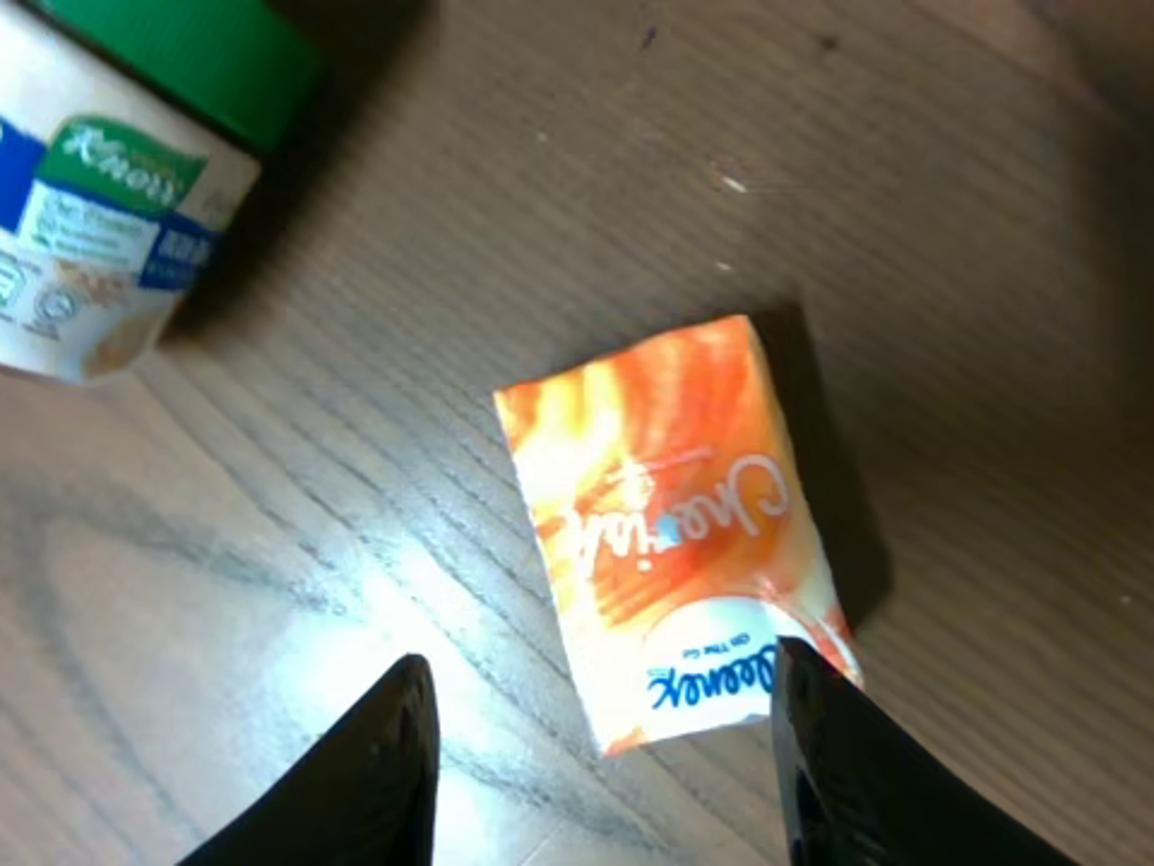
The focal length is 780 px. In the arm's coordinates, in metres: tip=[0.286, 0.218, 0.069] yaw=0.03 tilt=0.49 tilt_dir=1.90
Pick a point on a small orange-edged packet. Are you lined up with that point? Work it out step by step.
Small orange-edged packet: pixel (650, 443)
Spot straight below the gripper: (627, 632)
Offset right in the picture ≈ 0.004 m
Offset up in the picture ≈ 0.035 m
Picture right, in the arm's axes = (cos(yaw), sin(yaw)) = (cos(0.03), sin(0.03)) = (1.000, 0.030)
Picture up, in the arm's axes = (-sin(yaw), cos(yaw)) = (-0.030, 1.000)
Move = offset right * picture right + offset up * picture up = 0.004 * (1.000, 0.030) + 0.035 * (-0.030, 1.000) = (0.003, 0.035) m
New position = tip + move = (0.286, 0.218) + (0.003, 0.035) = (0.289, 0.253) m
Distance to move = sqrt(0.003^2 + 0.035^2) = 0.035 m
Lined up (within 0.02 m)? 0.035 >= 0.02, so no
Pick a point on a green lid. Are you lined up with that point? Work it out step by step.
Green lid: pixel (212, 49)
Spot straight below the gripper: (627, 632)
Offset right in the picture ≈ -0.073 m
Offset up in the picture ≈ 0.104 m
Picture right, in the arm's axes = (cos(yaw), sin(yaw)) = (cos(0.03), sin(0.03)) = (1.000, 0.030)
Picture up, in the arm's axes = (-sin(yaw), cos(yaw)) = (-0.030, 1.000)
Move = offset right * picture right + offset up * picture up = -0.073 * (1.000, 0.030) + 0.104 * (-0.030, 1.000) = (-0.076, 0.102) m
New position = tip + move = (0.286, 0.218) + (-0.076, 0.102) = (0.210, 0.320) m
Distance to move = sqrt((-0.076)^2 + 0.102^2) = 0.127 m
Lined up (within 0.02 m)? 0.127 >= 0.02, so no
